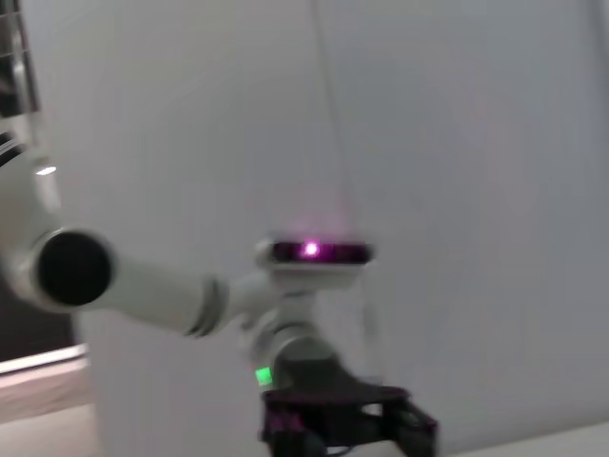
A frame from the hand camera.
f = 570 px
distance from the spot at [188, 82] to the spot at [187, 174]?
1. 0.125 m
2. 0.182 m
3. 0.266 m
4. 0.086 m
1.
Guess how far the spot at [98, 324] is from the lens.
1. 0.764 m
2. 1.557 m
1.
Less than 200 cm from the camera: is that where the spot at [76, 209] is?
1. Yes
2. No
1.
